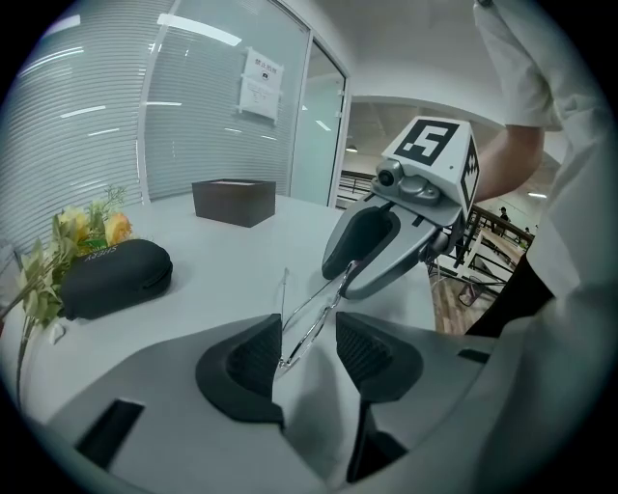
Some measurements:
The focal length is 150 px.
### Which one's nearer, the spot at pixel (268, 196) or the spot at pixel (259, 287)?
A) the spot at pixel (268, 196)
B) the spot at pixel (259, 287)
B

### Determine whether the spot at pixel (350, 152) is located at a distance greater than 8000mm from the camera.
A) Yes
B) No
B

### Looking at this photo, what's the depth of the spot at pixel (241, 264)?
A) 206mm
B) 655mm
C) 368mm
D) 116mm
A

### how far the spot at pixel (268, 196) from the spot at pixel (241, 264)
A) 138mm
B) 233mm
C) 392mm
B

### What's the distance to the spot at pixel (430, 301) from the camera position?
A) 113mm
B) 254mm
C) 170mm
C

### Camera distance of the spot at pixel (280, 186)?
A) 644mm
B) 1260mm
B

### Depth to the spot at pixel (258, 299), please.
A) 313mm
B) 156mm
B

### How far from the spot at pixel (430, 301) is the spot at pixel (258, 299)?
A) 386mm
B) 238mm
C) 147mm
B

